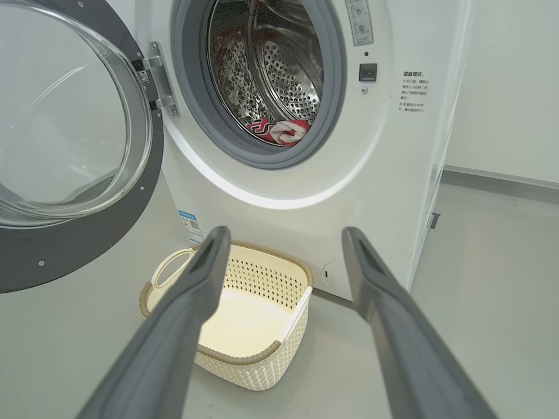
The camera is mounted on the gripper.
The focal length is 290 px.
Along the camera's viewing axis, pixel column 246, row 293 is 64.1 centimetres out.
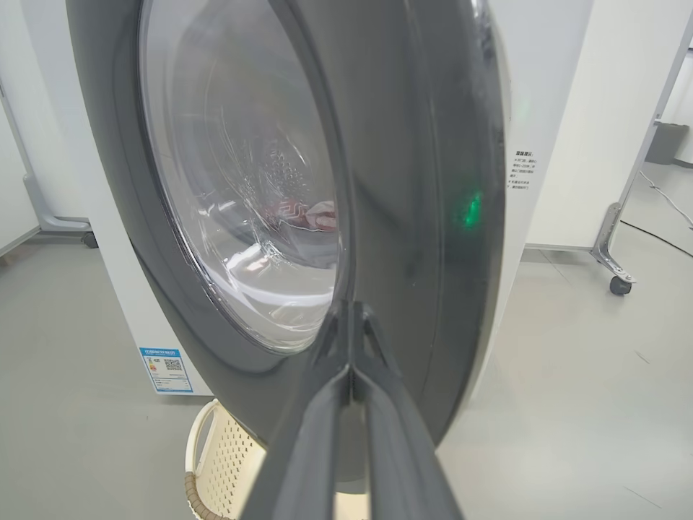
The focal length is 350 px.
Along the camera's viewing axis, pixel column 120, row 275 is 51.1 centimetres out.
